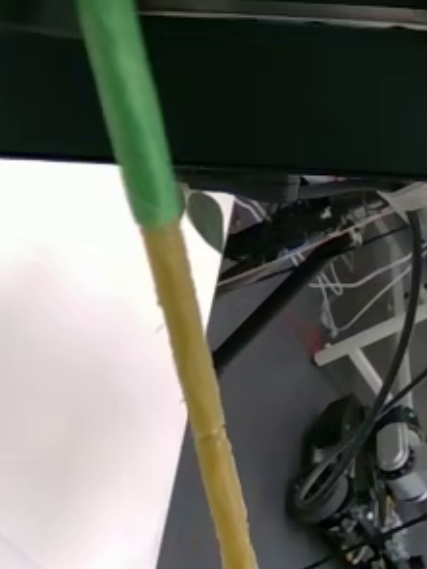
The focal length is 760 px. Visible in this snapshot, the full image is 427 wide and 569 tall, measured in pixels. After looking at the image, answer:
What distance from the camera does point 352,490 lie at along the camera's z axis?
232.1 centimetres

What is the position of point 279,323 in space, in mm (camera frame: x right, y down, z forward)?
(246, 142, 2816)

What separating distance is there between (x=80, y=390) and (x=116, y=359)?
0.059 m

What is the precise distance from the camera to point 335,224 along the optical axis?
3.557 ft

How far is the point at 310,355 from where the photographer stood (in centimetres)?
292.7

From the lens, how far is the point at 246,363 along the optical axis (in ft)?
8.092

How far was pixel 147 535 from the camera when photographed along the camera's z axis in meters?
0.529

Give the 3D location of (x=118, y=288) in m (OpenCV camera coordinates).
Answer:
(-0.078, 0.003, 0.635)

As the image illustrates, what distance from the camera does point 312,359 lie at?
292.7 centimetres

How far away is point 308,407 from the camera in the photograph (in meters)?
2.704

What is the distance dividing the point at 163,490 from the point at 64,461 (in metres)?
0.101

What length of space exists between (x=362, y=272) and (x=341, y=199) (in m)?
2.422

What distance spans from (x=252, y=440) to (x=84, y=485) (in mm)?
1814

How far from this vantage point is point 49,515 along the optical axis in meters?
0.462

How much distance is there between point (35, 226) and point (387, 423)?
7.255 ft

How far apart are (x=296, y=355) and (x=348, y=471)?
58.6 centimetres

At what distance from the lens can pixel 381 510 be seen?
2424mm

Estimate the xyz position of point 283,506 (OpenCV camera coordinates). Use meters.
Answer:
(0.207, 0.656, 2.252)
